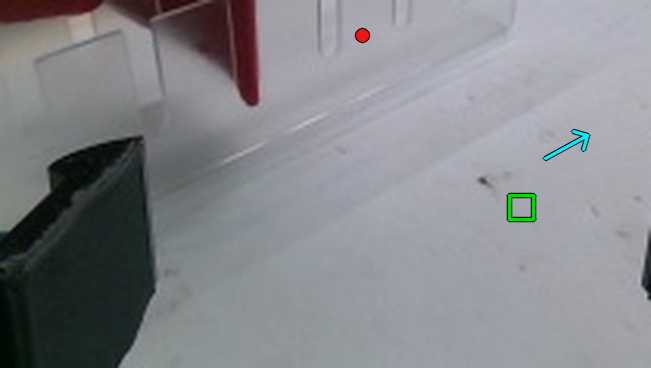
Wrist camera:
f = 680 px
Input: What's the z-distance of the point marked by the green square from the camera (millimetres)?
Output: 235
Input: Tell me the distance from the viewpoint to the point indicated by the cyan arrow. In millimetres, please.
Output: 264
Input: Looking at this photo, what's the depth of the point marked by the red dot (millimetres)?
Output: 280
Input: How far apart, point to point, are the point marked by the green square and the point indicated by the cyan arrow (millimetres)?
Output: 53
